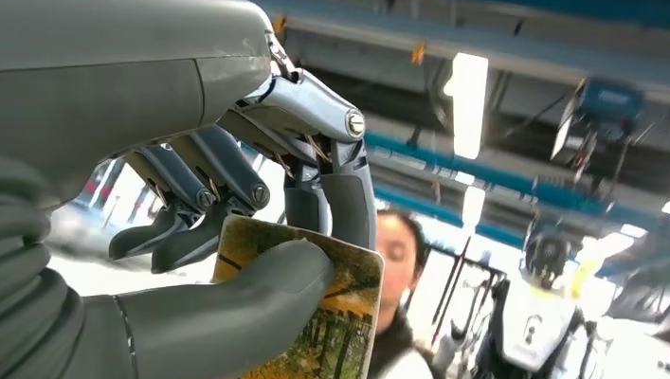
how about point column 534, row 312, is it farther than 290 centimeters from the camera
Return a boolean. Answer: False
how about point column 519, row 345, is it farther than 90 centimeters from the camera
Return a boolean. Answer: True
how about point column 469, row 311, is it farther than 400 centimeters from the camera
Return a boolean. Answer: False
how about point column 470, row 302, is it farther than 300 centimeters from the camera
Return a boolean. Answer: False
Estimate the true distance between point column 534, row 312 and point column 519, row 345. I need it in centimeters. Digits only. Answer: 14.4
